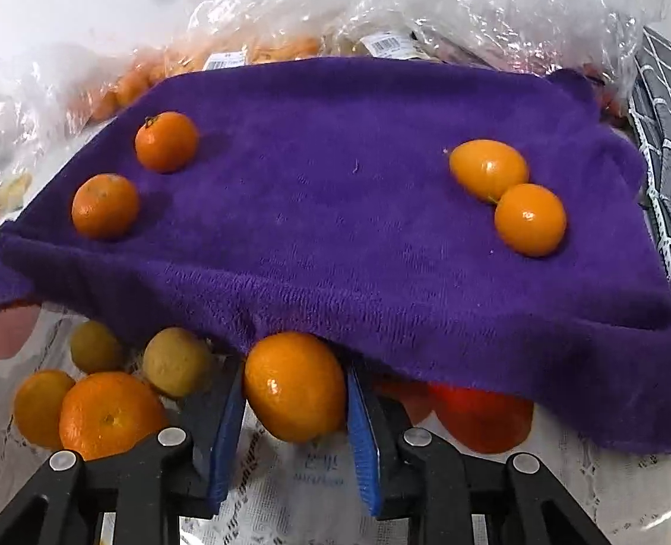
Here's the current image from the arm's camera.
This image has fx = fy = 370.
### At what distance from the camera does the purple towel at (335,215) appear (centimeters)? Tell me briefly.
The camera is 17.7cm from the purple towel at (335,215).

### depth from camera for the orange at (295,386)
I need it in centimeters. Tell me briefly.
10.0cm from the camera.

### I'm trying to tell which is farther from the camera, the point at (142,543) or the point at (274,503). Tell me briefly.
The point at (274,503) is the more distant one.

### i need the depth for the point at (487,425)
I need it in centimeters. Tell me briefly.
Its depth is about 11.2cm.

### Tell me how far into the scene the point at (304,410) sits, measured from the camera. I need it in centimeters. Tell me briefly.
Somewhere near 9.9cm.

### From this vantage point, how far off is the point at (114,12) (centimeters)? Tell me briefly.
That's 32.6cm.

